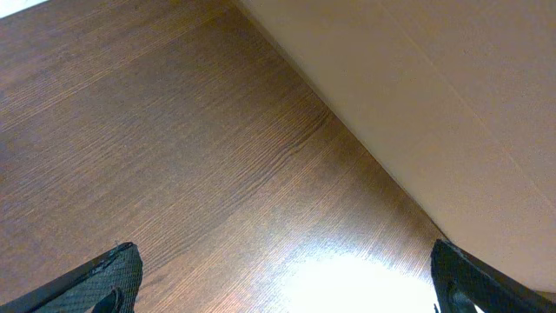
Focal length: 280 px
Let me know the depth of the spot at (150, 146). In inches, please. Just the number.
16.1
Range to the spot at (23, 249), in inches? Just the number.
13.1
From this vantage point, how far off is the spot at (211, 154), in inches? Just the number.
17.0
